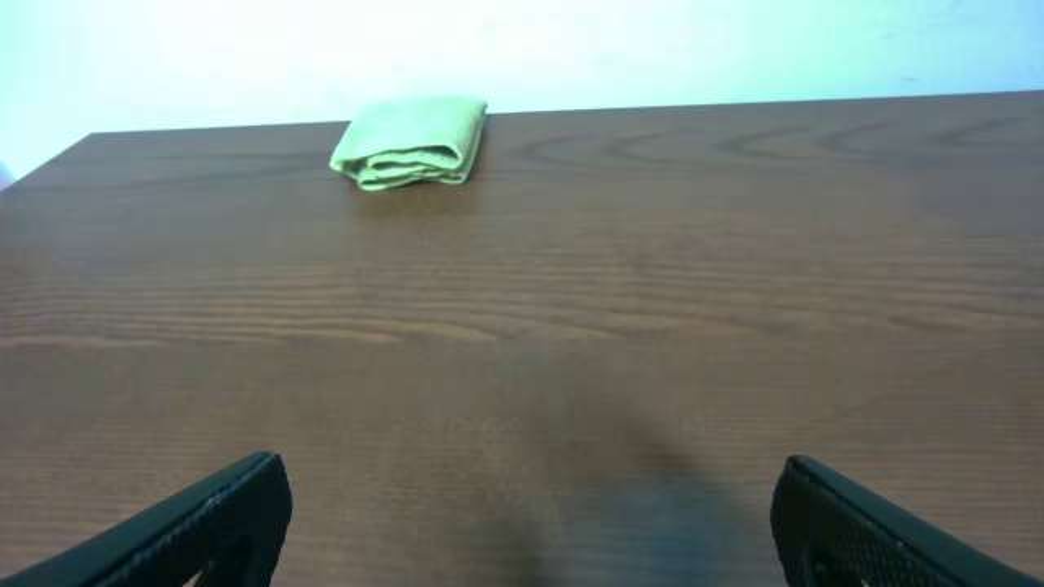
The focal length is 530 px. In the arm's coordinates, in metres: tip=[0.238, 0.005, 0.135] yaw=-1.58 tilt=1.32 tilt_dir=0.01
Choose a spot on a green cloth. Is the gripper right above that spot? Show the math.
Green cloth: pixel (411, 137)
Going straight down, the gripper lands: below the image
Offset right in the image ~ -0.107 m
Offset up in the image ~ 0.389 m
Image right, in the arm's axes = (cos(yaw), sin(yaw)) = (cos(-1.58), sin(-1.58)) = (-0.009, -1.000)
Image up, in the arm's axes = (-sin(yaw), cos(yaw)) = (1.000, -0.009)
Move = offset right * image right + offset up * image up = -0.107 * (-0.009, -1.000) + 0.389 * (1.000, -0.009) = (0.390, 0.103) m
Goal = tip + move = (0.238, 0.005) + (0.390, 0.103) = (0.628, 0.108) m
Distance to move = sqrt(0.390**2 + 0.103**2) = 0.403 m
Lined up (within 0.02 m)? 0.403 >= 0.02, so no
